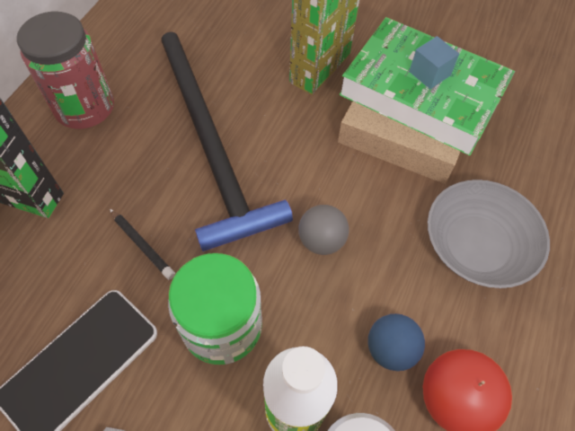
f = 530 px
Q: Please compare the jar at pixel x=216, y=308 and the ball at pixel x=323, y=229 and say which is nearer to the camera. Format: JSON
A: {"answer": "jar"}
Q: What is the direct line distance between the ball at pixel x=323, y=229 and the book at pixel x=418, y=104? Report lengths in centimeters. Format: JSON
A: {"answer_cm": 19.3}
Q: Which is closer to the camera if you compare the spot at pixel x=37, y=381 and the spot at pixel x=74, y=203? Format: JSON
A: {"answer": "spot at pixel x=37, y=381"}
